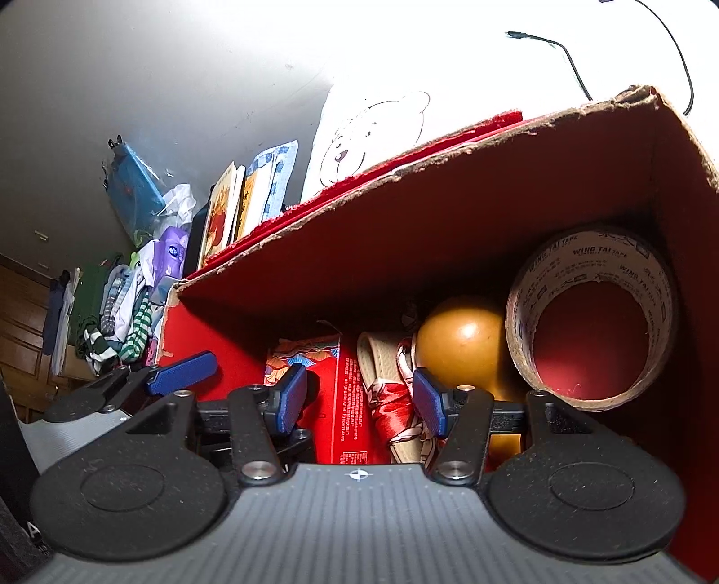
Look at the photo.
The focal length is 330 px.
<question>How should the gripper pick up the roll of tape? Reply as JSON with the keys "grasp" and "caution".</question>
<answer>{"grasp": "pinch the rim with one finger inside the hole and one outside", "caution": "lift it straight up so it doesn't catch on the box wall"}</answer>
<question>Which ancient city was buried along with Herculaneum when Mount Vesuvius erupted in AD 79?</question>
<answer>Pompeii</answer>
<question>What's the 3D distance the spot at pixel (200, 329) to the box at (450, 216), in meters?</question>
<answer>0.195</answer>
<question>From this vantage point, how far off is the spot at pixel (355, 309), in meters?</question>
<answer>0.227</answer>
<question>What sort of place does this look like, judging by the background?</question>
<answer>It looks like a room indoors, with a pile of clothes and some books behind the box.</answer>
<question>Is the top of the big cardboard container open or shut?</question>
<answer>Open</answer>
